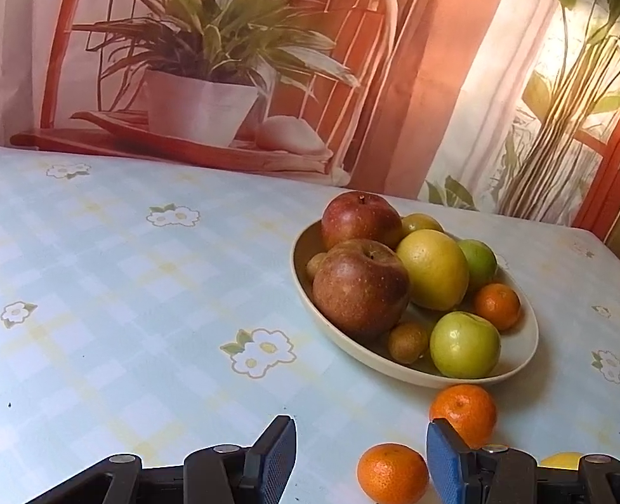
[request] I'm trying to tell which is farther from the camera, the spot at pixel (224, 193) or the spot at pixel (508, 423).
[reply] The spot at pixel (224, 193).
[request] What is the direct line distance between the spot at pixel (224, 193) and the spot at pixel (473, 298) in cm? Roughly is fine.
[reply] Straight line: 25 cm.
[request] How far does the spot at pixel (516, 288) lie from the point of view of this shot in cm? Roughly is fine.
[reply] The depth is 38 cm.
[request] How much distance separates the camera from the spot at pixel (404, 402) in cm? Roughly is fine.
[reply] The camera is 28 cm from the spot at pixel (404, 402).
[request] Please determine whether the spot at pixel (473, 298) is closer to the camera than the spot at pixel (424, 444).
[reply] Nope
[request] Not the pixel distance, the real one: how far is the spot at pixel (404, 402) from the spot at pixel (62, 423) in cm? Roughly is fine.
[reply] I get 20 cm.
